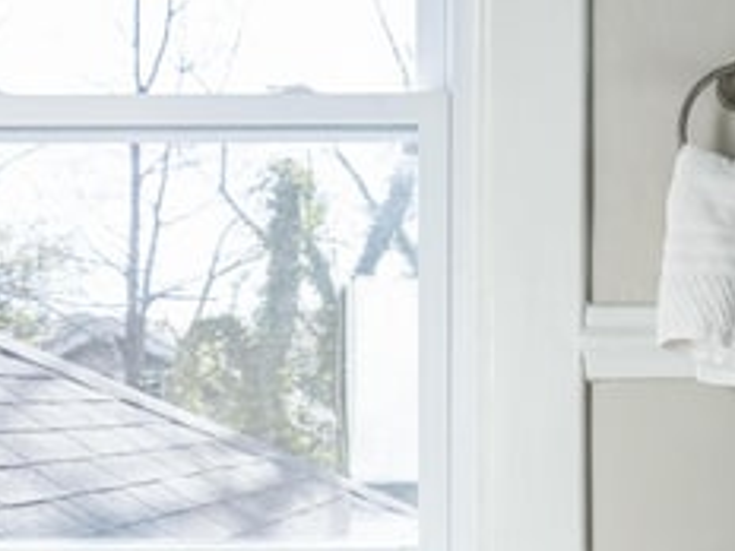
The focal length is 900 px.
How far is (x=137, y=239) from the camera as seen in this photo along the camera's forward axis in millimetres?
1201

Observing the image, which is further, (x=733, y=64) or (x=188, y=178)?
(x=188, y=178)

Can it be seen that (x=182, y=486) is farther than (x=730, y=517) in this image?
Yes

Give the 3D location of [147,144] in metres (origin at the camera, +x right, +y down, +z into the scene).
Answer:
(-0.24, -0.15, 1.20)

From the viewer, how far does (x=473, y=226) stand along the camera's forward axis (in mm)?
1055

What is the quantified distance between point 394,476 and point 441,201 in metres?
0.34

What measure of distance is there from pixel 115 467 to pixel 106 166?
362 millimetres

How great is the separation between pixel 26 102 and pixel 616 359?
75 cm

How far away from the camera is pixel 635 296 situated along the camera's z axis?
98cm

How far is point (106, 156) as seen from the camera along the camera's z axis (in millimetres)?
1217

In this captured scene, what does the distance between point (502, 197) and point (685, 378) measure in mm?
288

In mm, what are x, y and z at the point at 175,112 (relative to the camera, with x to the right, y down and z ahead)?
(-206, -184, 1170)

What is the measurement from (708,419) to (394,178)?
471mm

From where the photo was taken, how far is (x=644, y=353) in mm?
959

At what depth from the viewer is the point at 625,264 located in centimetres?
98

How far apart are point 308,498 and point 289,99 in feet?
1.55

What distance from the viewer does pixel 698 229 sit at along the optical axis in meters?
0.88

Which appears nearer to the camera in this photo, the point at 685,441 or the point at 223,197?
the point at 685,441

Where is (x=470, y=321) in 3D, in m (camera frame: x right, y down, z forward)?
(0.12, 0.05, 1.05)

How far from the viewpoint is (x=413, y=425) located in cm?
110

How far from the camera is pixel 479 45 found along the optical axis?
1059mm
